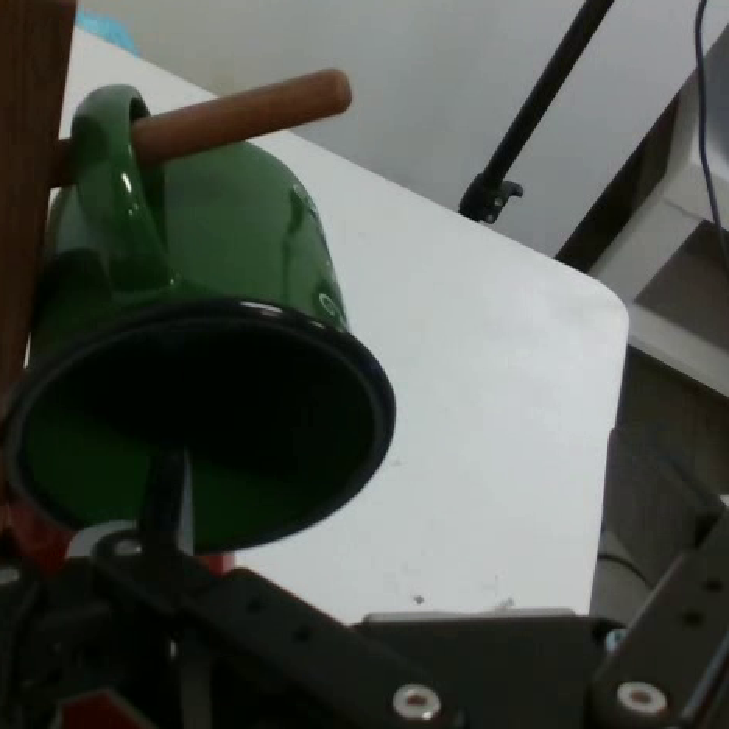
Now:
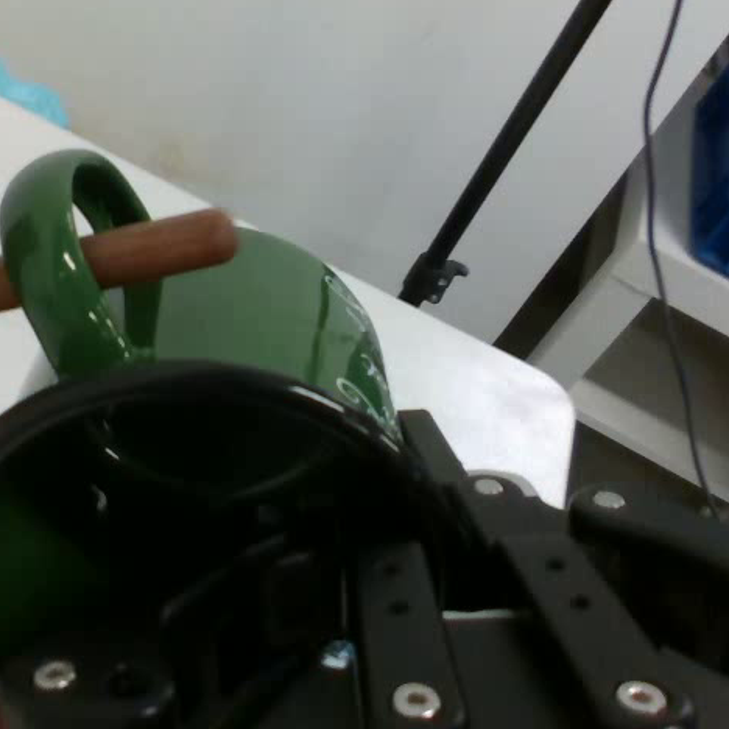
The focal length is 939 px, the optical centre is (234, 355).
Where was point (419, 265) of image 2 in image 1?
[475, 186]
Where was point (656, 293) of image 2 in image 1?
[709, 217]
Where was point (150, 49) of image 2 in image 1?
out of view
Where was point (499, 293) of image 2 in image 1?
[550, 219]
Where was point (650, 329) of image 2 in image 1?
[701, 255]
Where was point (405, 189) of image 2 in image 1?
[458, 116]
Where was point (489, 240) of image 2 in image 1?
[542, 166]
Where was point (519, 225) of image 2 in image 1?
[572, 149]
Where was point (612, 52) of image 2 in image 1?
out of view
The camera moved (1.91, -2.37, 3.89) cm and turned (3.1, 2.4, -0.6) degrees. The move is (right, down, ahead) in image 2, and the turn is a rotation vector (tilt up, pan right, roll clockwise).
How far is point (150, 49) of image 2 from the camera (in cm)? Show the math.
Match in image 1: out of view, so can't triangulate
Estimated depth ≈ 99.3 cm
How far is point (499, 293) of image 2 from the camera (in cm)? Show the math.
Match in image 1: (550, 219)
Lens distortion: small
With the camera's turn undone = (550, 219) rotated by (-3.1, -2.4, 0.6) degrees = (506, 275)
Disparity in y = 275 - 293 = -18 px
Pixels from centre = 275 - 355 = -80 px
Depth = (focal length × move down - pixels from centre × move ahead) / disparity = (939 × (-2.37) - (-80) × 3.89) / (-18) = (-2225.43 - (-311.2)) / (-18) = -1914.23 / (-18) = 106.3 cm
